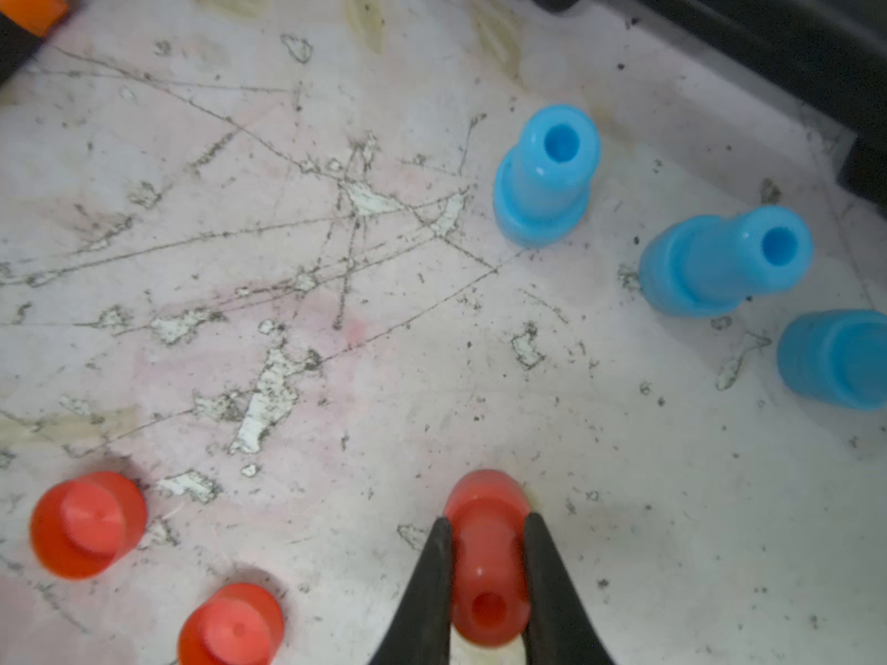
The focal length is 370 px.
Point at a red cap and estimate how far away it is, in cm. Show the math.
Pixel: (90, 516)
Opposite edges: (73, 479), (103, 570)
Size in the image = √((103 - 73)² + (570 - 479)²) = 96 px
Physical size ≈ 2.6 cm
Depth = focal length · physical size / size in the image = 370 · 2.6 / 96 = 10.0 cm
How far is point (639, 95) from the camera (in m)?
0.116
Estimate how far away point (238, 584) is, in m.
0.111
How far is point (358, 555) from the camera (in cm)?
11.3
